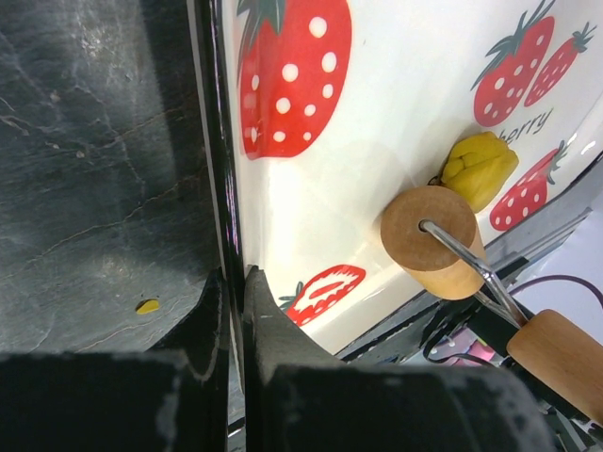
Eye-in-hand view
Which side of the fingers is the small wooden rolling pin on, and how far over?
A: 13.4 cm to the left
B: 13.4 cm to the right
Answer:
B
